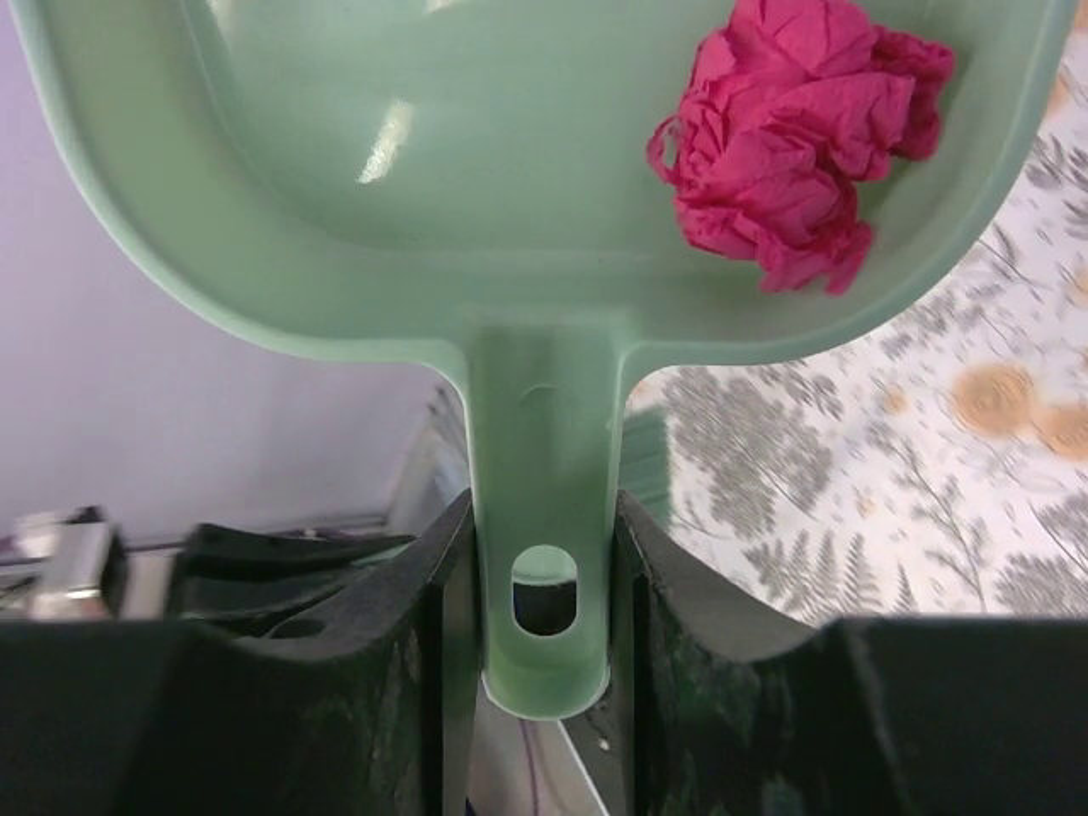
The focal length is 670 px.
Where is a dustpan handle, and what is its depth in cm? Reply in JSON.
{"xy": [541, 395], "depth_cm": 11.2}
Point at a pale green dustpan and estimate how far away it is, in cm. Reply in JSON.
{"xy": [352, 179], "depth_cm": 12.0}
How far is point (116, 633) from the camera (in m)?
0.039
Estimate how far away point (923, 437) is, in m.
0.384
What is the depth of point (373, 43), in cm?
11.3
